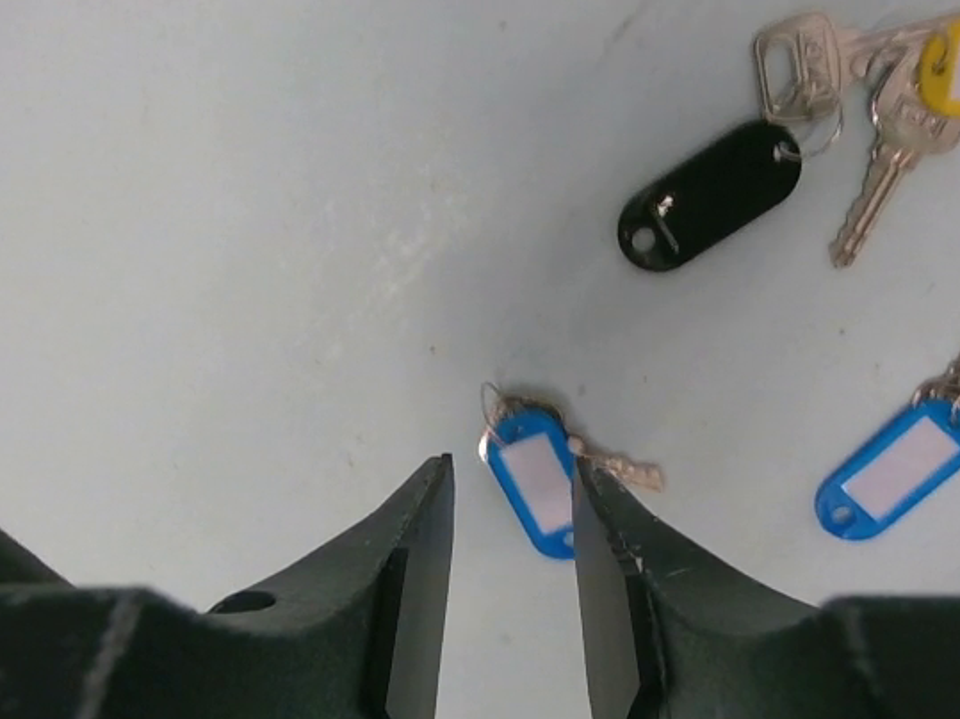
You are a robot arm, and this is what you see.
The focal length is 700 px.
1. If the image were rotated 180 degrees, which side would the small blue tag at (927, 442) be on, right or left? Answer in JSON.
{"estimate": "left"}
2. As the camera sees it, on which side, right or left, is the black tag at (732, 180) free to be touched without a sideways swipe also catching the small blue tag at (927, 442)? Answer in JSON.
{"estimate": "left"}
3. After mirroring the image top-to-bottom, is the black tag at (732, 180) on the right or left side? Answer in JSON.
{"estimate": "right"}
